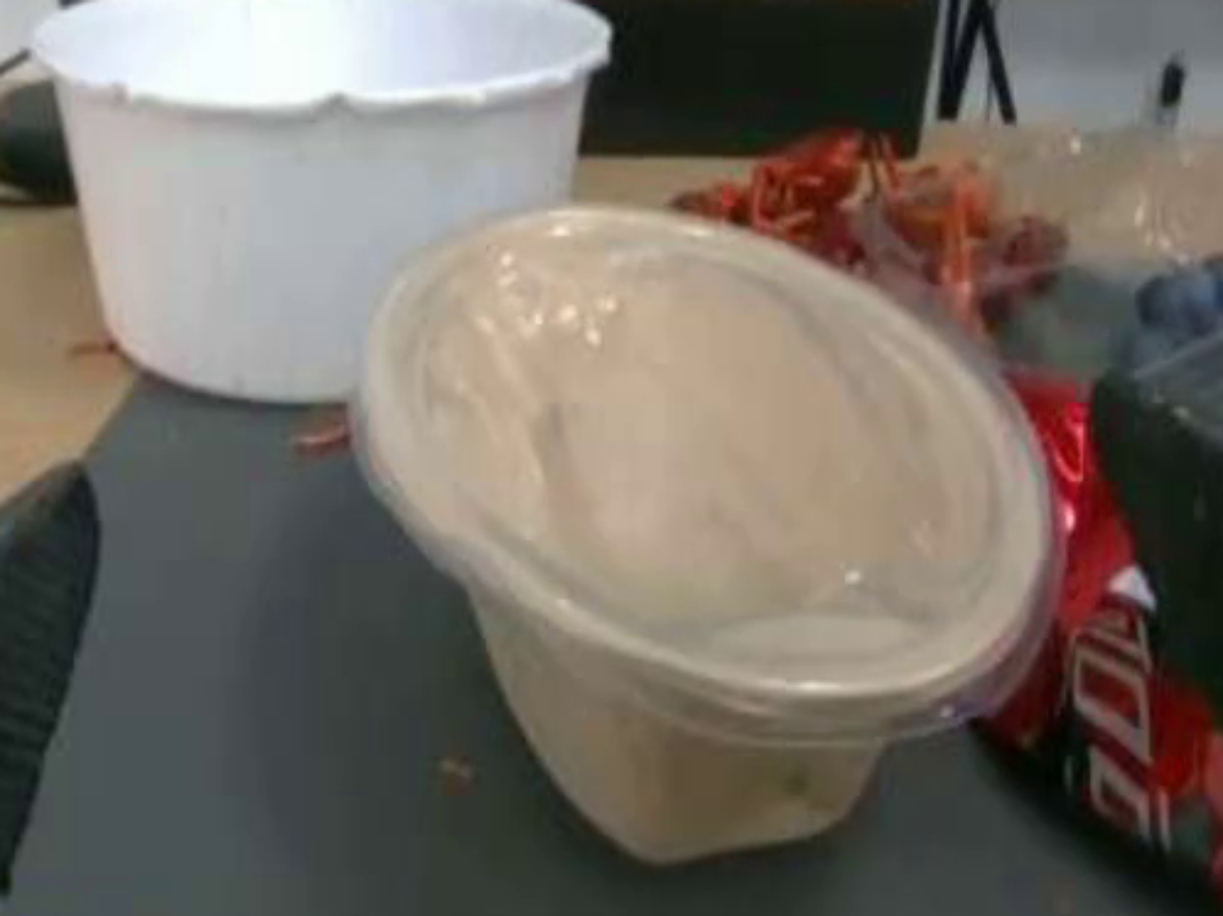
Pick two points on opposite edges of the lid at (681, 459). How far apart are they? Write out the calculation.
True size ~ 16.0 cm
Edges: (377, 320), (1042, 625)
Size in the image = sqrt((1042 - 377)**2 + (625 - 320)**2) = 732 px
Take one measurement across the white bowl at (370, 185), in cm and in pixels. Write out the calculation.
True size ~ 17.7 cm
Edges: (77, 185), (568, 185)
Size in the image = 568 - 77 = 491 px
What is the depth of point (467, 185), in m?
0.411
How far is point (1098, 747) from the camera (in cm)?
25.2
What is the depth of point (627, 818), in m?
0.247
